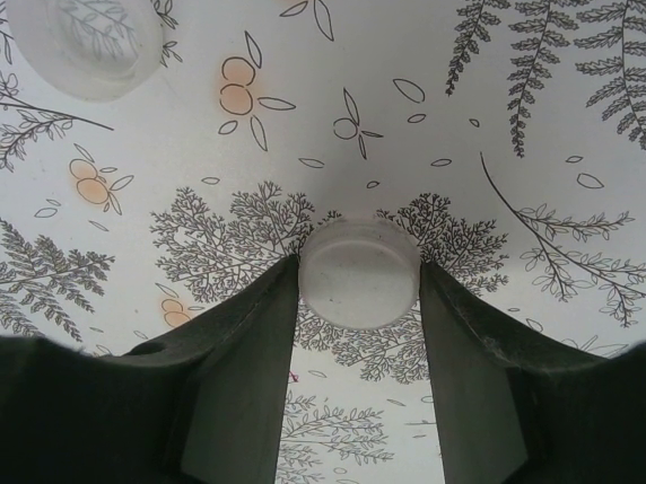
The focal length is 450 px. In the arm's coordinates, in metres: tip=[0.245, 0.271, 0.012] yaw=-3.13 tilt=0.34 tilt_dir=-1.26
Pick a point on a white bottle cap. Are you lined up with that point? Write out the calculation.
White bottle cap: pixel (359, 264)
Spot straight below the gripper: (358, 268)
Error right in the picture ≈ 0.002 m
Error up in the picture ≈ 0.008 m
Picture right, in the arm's axes = (cos(yaw), sin(yaw)) = (cos(-3.13), sin(-3.13)) = (-1.000, -0.012)
Picture up, in the arm's axes = (-sin(yaw), cos(yaw)) = (0.012, -1.000)
Move = error right * picture right + error up * picture up = 0.002 * (-1.000, -0.012) + 0.008 * (0.012, -1.000) = (-0.002, -0.008) m
New position = tip + move = (0.245, 0.271) + (-0.002, -0.008) = (0.243, 0.263) m
Distance to move = sqrt((-0.002)^2 + (-0.008)^2) = 0.008 m
Lined up (within 0.02 m)? 0.008 < 0.02, so yes
